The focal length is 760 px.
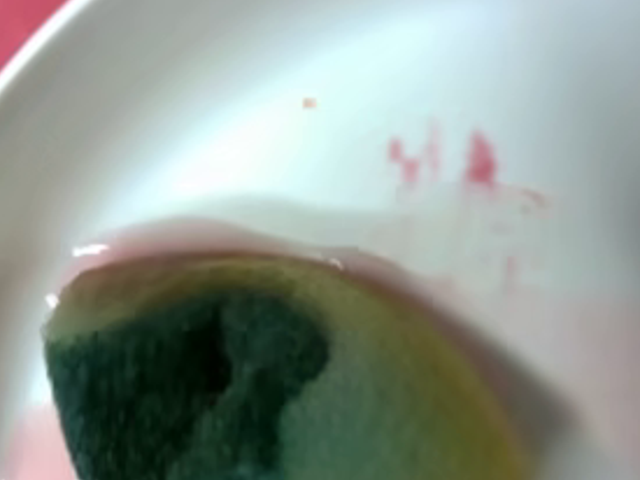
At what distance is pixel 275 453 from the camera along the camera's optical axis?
7.9cm

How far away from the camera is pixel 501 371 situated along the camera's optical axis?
0.090 meters

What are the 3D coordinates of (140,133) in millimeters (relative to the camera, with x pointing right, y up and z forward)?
(-20, 12, 85)

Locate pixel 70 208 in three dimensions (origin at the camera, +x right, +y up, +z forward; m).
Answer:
(-0.029, 0.004, 0.086)

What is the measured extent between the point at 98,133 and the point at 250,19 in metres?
0.021

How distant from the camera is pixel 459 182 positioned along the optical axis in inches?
3.37

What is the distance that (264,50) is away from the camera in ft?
0.270

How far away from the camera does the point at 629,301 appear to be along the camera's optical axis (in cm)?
8.8

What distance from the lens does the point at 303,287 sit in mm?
84

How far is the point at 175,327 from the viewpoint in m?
0.082

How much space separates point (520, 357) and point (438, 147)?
0.026 metres

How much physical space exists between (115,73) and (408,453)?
51 mm

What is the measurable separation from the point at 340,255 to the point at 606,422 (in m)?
0.036

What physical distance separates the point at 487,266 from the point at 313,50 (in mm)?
31

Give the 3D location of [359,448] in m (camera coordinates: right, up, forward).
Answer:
(0.004, -0.022, 0.079)

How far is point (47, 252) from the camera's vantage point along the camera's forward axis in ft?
0.288

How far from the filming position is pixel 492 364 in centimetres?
9.0
